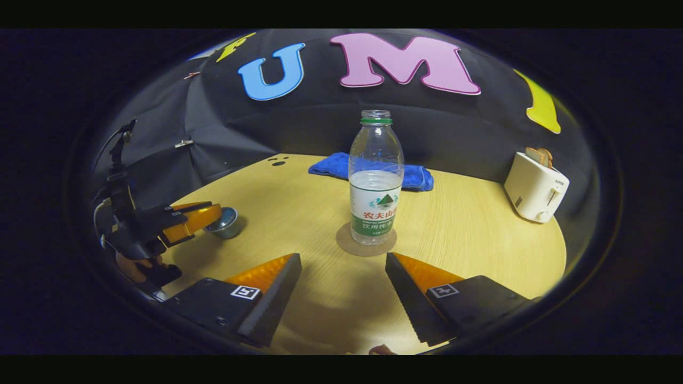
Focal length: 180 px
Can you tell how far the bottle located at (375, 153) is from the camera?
16.7 centimeters.
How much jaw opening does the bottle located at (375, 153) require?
6.1 centimeters.
